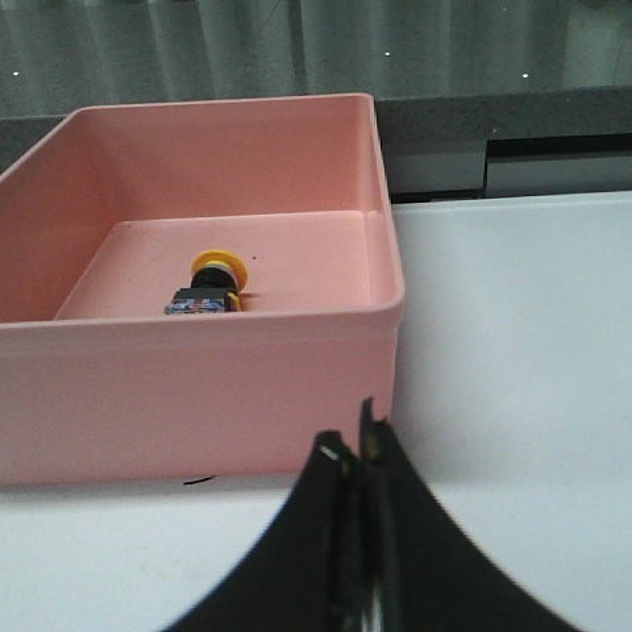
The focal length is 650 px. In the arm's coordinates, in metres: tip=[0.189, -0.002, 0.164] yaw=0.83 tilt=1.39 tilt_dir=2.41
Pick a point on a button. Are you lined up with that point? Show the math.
Button: pixel (211, 285)
Where the gripper would land if lowered vertically: below the picture
Gap right in the picture ≈ -0.100 m
Gap up in the picture ≈ 0.283 m
Picture right, in the arm's axes = (cos(yaw), sin(yaw)) = (cos(0.83), sin(0.83)) = (0.675, 0.738)
Picture up, in the arm's axes = (-sin(yaw), cos(yaw)) = (-0.738, 0.675)
Move = gap right × picture right + gap up × picture up = -0.100 × (0.675, 0.738) + 0.283 × (-0.738, 0.675) = (-0.276, 0.117) m
New position = tip + move = (0.189, -0.002) + (-0.276, 0.117) = (-0.087, 0.115) m
Length of the move = √((-0.276)² + 0.117²) = 0.300 m
Lined up (within 0.02 m)? 0.300 ≥ 0.02, so no
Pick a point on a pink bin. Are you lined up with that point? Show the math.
Pink bin: pixel (166, 382)
Where the gripper would land if lowered vertically: below the picture
Gap right in the picture ≈ -0.088 m
Gap up in the picture ≈ 0.139 m
Picture right, in the arm's axes = (cos(yaw), sin(yaw)) = (cos(0.83), sin(0.83)) = (0.675, 0.738)
Picture up, in the arm's axes = (-sin(yaw), cos(yaw)) = (-0.738, 0.675)
Move = gap right × picture right + gap up × picture up = -0.088 × (0.675, 0.738) + 0.139 × (-0.738, 0.675) = (-0.162, 0.029) m
New position = tip + move = (0.189, -0.002) + (-0.162, 0.029) = (0.027, 0.027) m
Length of the move = √((-0.162)² + 0.029²) = 0.165 m
Lined up (within 0.02 m)? 0.165 ≥ 0.02, so no
